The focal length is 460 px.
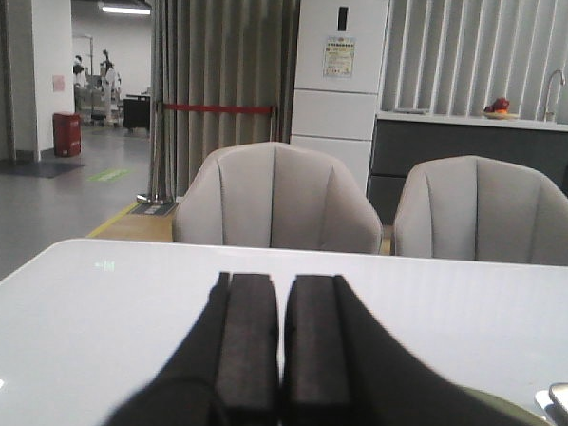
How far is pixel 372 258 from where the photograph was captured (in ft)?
2.93

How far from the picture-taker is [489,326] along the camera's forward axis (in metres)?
0.66

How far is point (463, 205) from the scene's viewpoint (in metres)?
1.22

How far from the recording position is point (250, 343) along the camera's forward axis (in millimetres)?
85

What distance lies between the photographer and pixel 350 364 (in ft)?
0.26

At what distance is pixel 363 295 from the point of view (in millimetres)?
733

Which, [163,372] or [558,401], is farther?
[558,401]

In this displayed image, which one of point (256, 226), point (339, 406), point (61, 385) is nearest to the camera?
point (339, 406)

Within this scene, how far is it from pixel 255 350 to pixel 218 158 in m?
1.10

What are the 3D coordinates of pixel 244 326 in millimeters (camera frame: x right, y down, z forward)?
(-8, 22, 90)

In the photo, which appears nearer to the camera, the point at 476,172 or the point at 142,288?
the point at 142,288

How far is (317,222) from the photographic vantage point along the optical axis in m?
1.17

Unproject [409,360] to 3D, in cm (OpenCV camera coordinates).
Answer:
(2.1, 2.4, 7.7)

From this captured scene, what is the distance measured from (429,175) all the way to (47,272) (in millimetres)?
909

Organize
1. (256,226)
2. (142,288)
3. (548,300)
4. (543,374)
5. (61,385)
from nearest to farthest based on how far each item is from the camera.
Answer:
(61,385)
(543,374)
(142,288)
(548,300)
(256,226)

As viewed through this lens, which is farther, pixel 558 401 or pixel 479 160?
pixel 479 160

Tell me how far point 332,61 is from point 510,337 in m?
2.83

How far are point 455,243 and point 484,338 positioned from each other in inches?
24.24

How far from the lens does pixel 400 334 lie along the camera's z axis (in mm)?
624

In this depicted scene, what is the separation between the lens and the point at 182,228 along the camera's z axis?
1.05 meters

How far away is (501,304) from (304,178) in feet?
1.90

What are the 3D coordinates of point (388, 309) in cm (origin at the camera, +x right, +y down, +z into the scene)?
(15.3, 14.2, 69.3)

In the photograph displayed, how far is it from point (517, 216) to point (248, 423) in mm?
1269
